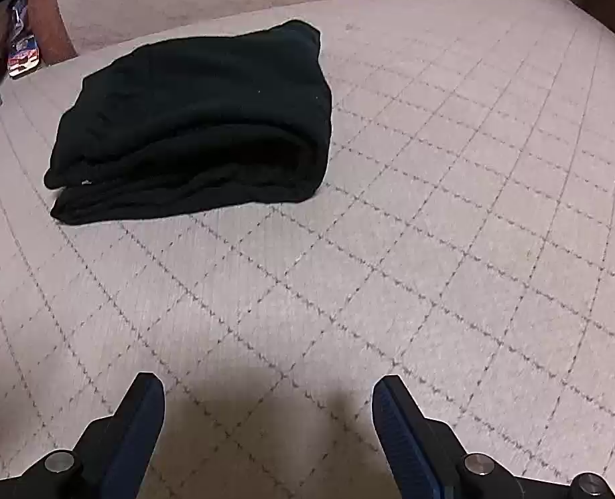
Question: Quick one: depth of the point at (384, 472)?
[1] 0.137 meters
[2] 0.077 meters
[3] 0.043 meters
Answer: 1

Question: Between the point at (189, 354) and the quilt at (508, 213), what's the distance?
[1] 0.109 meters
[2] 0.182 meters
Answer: 2

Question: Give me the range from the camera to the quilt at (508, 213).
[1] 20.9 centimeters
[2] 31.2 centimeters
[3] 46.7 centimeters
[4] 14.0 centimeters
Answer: 1

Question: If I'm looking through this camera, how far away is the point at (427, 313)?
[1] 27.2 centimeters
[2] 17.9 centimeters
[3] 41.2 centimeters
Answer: 2

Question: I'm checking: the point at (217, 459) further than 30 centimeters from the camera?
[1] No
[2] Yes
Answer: 1

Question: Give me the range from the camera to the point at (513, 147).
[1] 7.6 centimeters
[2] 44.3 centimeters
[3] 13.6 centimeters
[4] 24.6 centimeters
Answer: 4

